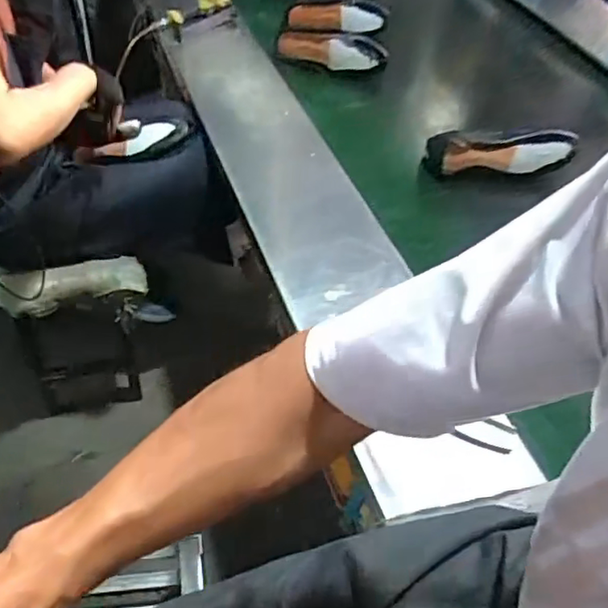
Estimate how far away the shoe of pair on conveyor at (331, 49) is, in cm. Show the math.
Edge pixels: (275, 50), (387, 55)
Real span ≈ 28.4 cm
Span in the image = √((387 - 275)² + (55 - 50)²) = 112 px
Focal length ≈ 600 px
Depth = focal length × real span / span in the image = 600 × 28.4 / 112 = 152.1 cm
